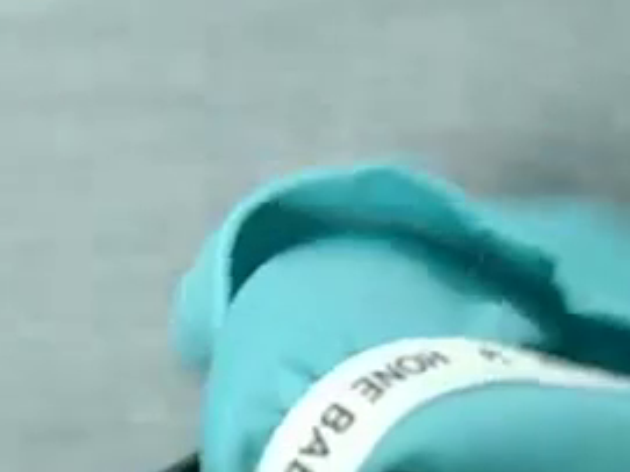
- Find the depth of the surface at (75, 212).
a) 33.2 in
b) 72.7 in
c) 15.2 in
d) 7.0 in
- c)
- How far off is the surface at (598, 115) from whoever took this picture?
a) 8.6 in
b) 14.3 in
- b)
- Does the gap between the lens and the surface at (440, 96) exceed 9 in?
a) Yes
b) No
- a)
